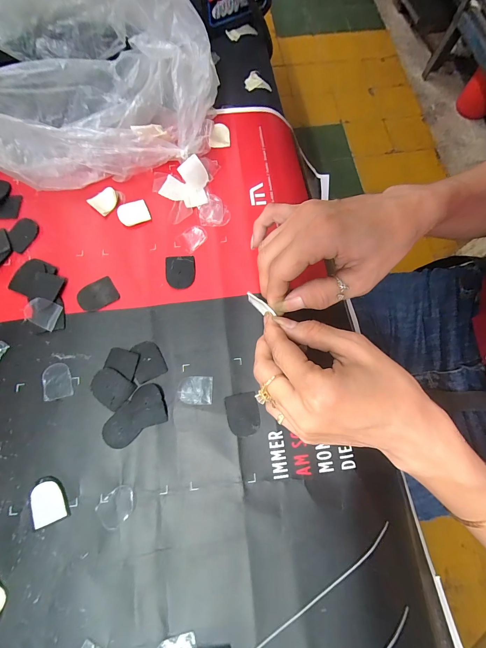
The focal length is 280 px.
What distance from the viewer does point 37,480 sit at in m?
0.220

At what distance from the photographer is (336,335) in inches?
7.40

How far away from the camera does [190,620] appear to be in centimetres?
20.1

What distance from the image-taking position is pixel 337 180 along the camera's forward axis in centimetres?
116.1

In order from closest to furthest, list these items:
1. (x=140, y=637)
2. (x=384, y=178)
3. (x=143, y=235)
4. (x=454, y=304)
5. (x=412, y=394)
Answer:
(x=412, y=394) → (x=140, y=637) → (x=143, y=235) → (x=454, y=304) → (x=384, y=178)

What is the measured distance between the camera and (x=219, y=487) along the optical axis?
0.729 ft

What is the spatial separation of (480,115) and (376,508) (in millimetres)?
1775

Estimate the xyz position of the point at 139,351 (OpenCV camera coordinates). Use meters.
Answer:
(-0.093, 0.025, 0.248)

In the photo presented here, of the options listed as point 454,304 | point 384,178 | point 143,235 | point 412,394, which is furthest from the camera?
point 384,178

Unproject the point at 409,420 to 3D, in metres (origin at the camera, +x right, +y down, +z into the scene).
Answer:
(0.101, 0.059, 0.168)

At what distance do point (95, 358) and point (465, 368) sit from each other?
15.69 inches

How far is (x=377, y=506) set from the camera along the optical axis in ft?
0.756

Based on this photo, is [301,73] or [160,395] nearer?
[160,395]

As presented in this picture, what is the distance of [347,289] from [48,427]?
26.0 cm

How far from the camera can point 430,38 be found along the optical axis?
137.2 centimetres

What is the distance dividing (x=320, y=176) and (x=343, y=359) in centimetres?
35.2

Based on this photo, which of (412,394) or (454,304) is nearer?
(412,394)

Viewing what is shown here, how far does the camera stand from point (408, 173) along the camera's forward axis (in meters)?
1.235

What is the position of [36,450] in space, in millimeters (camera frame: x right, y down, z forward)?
(-168, 103, 225)

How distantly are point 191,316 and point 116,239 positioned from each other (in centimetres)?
11.2

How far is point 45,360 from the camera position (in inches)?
9.58

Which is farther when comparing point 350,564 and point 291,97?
point 291,97

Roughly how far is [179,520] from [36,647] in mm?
120
